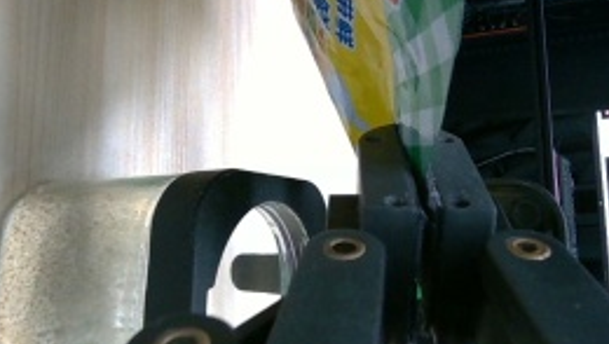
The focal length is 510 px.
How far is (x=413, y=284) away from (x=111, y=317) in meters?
0.096

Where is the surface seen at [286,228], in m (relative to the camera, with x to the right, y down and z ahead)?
(-0.006, 0.019, 0.181)

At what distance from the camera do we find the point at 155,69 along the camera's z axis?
233 millimetres

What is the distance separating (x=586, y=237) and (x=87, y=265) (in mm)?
1987

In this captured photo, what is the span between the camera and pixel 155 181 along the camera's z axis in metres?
0.149

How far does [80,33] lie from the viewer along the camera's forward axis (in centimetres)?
20.0

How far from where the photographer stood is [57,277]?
6.04 inches

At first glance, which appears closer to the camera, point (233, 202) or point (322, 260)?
point (322, 260)

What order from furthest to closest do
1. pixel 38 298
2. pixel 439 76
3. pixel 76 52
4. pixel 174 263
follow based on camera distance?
pixel 76 52
pixel 38 298
pixel 174 263
pixel 439 76

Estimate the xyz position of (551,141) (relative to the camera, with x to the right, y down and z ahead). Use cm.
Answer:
(58.8, -7.1, 115.2)

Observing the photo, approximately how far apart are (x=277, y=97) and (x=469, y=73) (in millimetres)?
1804

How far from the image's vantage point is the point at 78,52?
0.199 meters

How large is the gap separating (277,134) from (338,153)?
89 mm

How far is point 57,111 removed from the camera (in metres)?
0.191

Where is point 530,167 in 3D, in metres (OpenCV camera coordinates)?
(0.900, -0.017, 1.944)

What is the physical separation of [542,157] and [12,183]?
1.187 m

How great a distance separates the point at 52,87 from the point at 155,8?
66mm

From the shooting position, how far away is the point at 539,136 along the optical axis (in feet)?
3.807

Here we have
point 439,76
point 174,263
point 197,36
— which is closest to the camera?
point 439,76

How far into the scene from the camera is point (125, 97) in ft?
0.712

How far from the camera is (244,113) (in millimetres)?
290

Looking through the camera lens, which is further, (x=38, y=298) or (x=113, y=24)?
(x=113, y=24)

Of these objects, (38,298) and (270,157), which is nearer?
(38,298)
